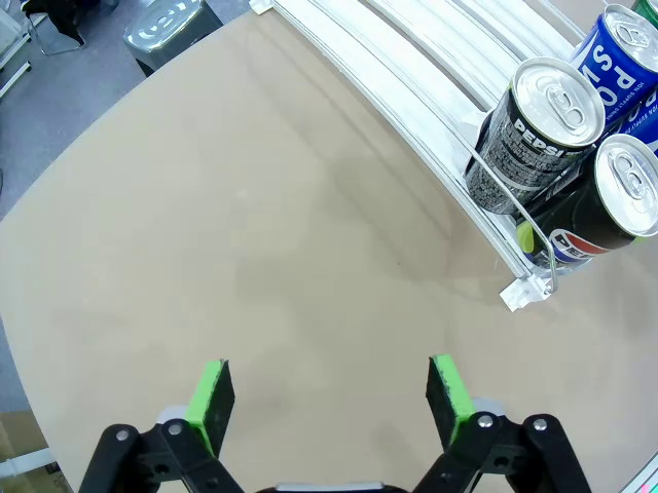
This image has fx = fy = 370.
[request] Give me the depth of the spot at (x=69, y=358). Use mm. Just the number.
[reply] 279
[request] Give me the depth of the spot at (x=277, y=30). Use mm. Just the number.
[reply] 315
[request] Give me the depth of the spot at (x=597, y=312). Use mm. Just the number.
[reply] 237
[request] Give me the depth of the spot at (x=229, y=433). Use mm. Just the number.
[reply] 254
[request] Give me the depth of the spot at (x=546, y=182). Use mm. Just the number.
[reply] 181
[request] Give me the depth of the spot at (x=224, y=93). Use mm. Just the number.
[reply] 307
